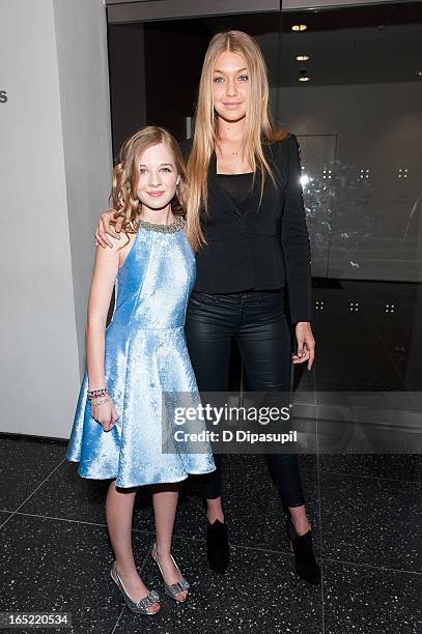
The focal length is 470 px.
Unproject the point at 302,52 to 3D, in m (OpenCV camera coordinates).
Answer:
(0.47, -1.37, 2.43)

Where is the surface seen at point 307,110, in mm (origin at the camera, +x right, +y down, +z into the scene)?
(518, -1112, 2523)

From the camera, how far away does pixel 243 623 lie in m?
1.56

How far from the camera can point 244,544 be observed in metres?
1.92

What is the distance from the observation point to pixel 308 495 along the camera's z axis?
2.23 meters

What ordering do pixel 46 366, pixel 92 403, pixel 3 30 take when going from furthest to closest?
pixel 46 366 → pixel 3 30 → pixel 92 403

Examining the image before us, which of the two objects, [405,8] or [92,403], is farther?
[405,8]

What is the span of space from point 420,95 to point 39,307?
89.5 inches

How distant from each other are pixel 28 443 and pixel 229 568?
55.5 inches

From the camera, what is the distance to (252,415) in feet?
9.12

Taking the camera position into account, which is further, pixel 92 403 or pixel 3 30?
pixel 3 30

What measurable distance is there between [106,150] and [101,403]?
1.67m

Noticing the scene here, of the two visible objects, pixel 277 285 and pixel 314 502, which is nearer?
pixel 277 285

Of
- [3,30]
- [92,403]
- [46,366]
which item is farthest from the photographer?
[46,366]

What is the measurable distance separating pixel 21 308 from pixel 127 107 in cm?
122

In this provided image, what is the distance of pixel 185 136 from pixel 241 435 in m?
1.72

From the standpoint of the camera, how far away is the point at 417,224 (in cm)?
266

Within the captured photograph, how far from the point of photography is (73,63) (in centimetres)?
222

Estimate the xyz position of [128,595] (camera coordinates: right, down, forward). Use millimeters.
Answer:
(-282, 947, 1598)

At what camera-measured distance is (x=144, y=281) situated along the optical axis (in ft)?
4.56

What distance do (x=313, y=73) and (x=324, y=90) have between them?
0.10 m

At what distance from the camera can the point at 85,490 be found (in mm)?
2252

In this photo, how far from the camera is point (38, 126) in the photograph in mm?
2197
